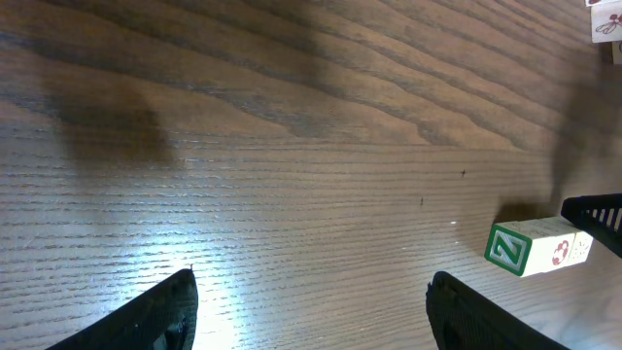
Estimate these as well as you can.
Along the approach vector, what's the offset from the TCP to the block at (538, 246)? 10.3 cm
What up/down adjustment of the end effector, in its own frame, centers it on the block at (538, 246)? 6.8 cm down
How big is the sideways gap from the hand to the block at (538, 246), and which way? 15.8 cm right
